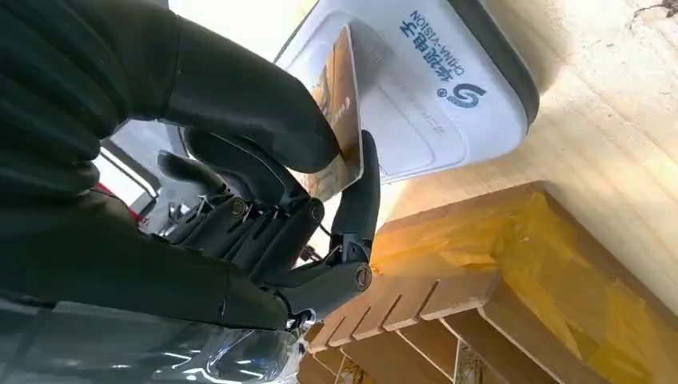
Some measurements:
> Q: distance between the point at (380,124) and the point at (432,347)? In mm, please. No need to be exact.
116 millimeters
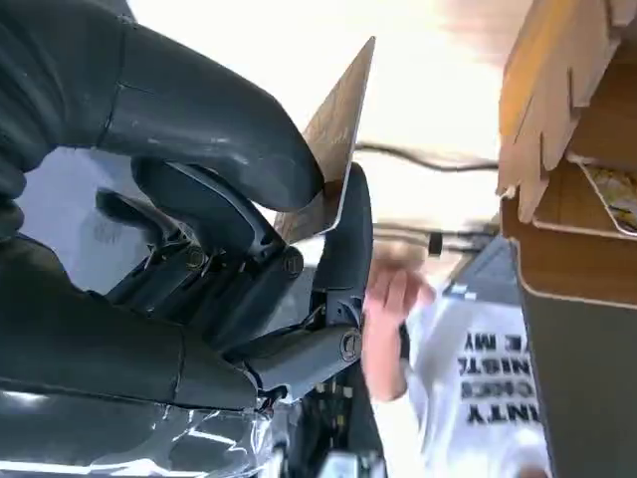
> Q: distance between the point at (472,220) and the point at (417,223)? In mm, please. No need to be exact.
56 millimeters
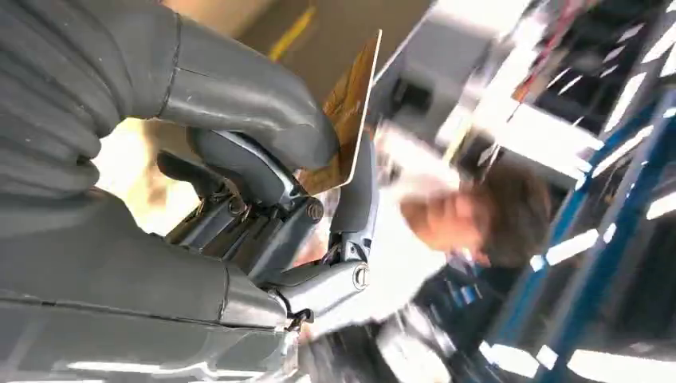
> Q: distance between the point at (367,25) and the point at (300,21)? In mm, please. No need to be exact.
94 millimeters
